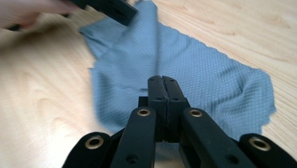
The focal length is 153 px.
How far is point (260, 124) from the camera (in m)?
0.14
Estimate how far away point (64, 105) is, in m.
0.15
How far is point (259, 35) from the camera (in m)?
0.20
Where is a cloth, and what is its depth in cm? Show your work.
Location: (210, 76)
Edge pixels: (94, 63), (267, 74)
Apparent span = sqrt((267 - 94)^2 + (74 - 63)^2) = 173 px
Physical span ≈ 19.2 cm
Depth = focal length * physical span / apparent span = 153 * 19.2 / 173 = 17.0 cm
